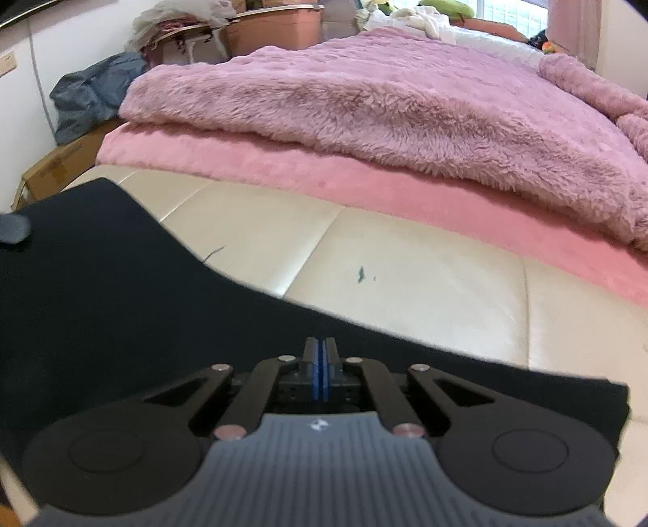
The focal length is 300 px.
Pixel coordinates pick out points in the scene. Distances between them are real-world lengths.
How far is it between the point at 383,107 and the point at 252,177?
0.628 ft

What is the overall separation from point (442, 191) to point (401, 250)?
10.3 centimetres

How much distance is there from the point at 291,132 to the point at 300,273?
213 millimetres

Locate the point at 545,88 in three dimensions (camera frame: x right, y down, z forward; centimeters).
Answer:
(82.2, -67.3, 72.3)

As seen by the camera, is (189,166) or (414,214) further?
(189,166)

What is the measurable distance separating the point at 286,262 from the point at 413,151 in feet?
0.64

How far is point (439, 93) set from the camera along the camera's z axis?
29.4 centimetres

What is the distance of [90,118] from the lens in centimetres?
83.6

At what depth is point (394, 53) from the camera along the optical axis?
0.82 meters

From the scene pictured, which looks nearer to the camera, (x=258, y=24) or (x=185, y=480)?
(x=185, y=480)

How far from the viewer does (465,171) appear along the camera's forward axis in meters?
0.30

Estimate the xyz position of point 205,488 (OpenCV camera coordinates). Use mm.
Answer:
(-19, 36, 38)

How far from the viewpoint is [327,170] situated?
358 millimetres

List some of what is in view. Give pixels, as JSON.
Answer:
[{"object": "pants", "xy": [101, 292]}]

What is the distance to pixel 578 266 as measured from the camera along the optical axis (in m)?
0.25

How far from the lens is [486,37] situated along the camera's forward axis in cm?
127.4

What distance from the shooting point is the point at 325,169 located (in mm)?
358

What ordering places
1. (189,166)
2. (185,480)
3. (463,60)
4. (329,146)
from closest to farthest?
(185,480) → (329,146) → (189,166) → (463,60)
